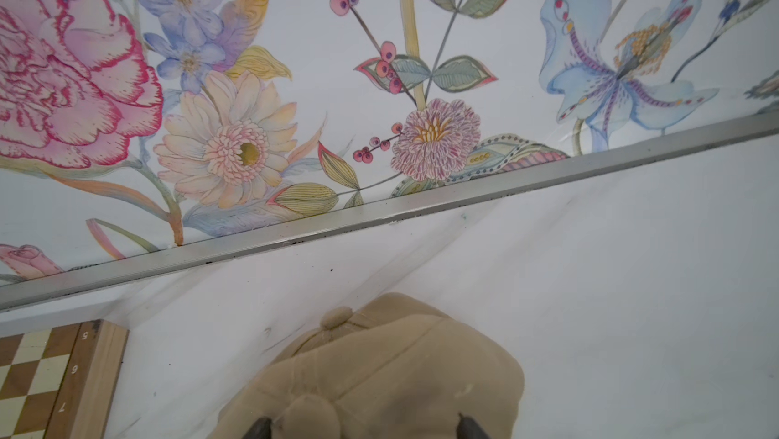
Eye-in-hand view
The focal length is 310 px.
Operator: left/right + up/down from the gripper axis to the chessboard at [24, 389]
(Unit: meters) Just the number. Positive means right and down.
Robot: -0.25, 0.09
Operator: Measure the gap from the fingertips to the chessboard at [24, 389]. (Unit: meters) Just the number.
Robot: 0.29
